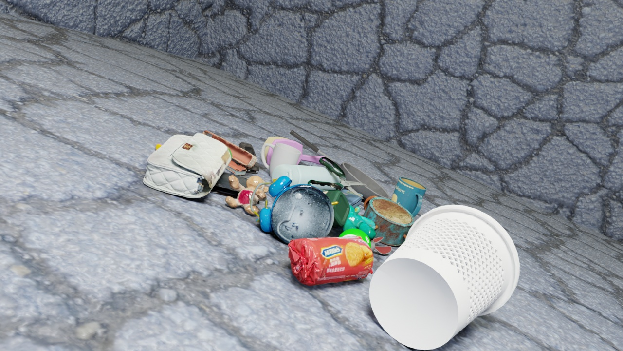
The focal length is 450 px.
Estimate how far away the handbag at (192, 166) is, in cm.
91.3
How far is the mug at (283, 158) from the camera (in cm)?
119.7
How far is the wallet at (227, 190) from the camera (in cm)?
98.0
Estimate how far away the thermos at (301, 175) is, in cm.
117.3
